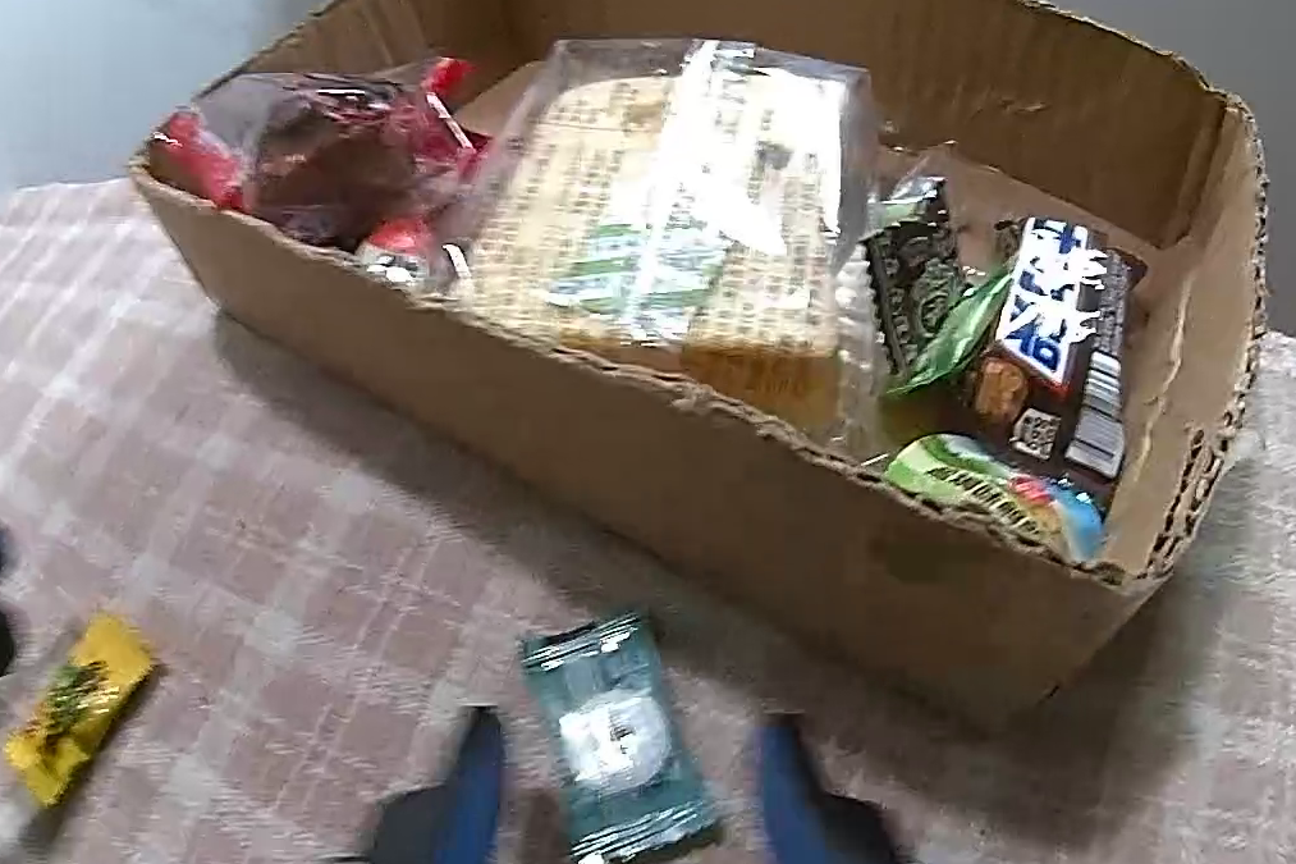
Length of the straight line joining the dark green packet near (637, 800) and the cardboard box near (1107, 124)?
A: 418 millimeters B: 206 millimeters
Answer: B: 206 millimeters
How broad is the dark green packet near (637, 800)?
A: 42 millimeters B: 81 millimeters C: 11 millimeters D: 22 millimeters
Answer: D: 22 millimeters
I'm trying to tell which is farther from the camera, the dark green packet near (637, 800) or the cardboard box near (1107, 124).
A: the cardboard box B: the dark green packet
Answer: A: the cardboard box
